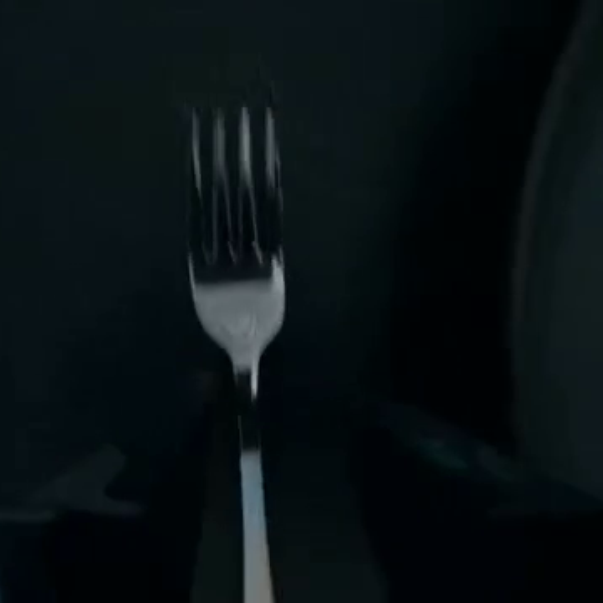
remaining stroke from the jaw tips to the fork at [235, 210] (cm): 3.1
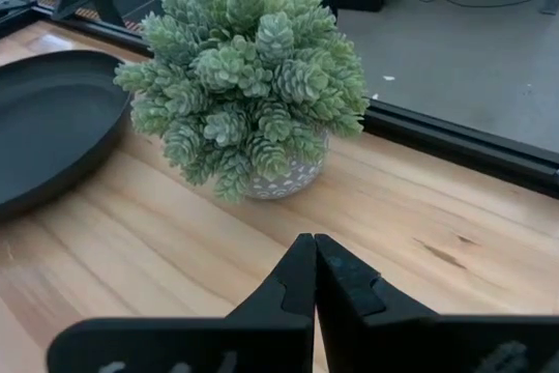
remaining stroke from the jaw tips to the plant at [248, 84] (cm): 8.2
